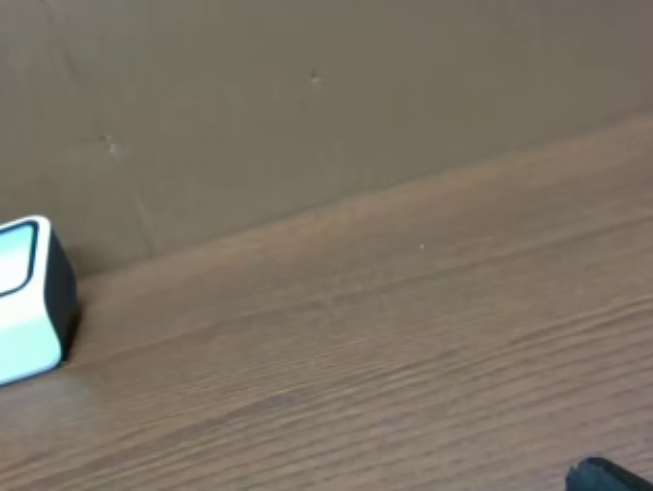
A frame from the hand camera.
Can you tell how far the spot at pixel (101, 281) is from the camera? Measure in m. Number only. 0.638
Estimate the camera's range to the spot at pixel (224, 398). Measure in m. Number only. 0.427
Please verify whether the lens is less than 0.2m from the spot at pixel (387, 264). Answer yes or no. no
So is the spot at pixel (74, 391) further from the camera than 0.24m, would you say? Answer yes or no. yes
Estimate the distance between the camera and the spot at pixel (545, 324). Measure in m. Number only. 0.411
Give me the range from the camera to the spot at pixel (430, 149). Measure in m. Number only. 0.627
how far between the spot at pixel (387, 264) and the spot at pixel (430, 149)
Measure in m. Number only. 0.155
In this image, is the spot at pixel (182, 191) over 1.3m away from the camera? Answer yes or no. no
